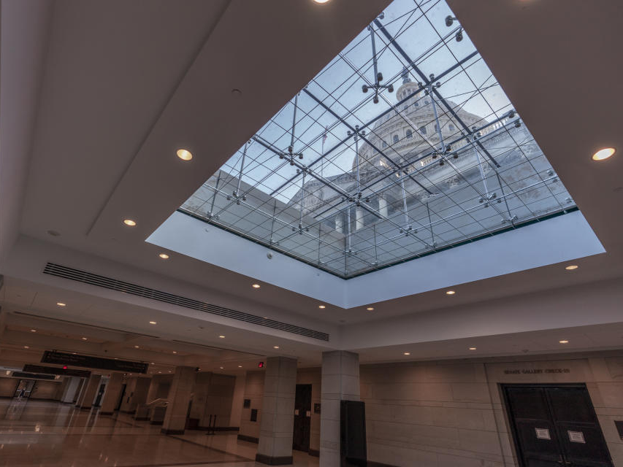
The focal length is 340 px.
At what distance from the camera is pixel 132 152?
3.85 m

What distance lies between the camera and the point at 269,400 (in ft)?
41.4

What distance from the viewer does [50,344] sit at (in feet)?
50.6

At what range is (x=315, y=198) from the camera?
652 centimetres

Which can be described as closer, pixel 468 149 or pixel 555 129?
pixel 555 129

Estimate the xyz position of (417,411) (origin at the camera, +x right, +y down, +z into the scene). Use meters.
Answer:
(3.84, 6.49, 12.52)

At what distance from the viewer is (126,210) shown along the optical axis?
4.93 m

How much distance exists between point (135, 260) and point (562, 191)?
7.88m

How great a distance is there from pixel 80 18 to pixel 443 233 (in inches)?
268

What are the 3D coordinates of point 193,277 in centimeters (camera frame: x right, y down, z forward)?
(-266, 99, 752)

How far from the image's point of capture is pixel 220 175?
5.86 meters

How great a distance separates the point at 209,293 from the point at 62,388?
152 feet

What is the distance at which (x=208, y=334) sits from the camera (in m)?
9.88

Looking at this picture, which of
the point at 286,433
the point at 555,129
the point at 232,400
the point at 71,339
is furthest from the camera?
the point at 232,400

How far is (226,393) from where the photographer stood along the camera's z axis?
21.8 metres

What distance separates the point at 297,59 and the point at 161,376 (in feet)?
89.1

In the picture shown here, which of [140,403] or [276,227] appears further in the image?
[140,403]

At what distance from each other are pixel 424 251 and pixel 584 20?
5894 millimetres

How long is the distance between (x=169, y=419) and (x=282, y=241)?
14.9 metres

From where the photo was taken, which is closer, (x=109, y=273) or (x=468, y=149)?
(x=468, y=149)

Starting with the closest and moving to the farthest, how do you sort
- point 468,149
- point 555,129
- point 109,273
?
point 555,129 < point 468,149 < point 109,273

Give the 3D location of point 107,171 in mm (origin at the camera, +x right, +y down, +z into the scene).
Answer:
(-2536, -775, 4147)

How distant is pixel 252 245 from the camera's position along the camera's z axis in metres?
7.55
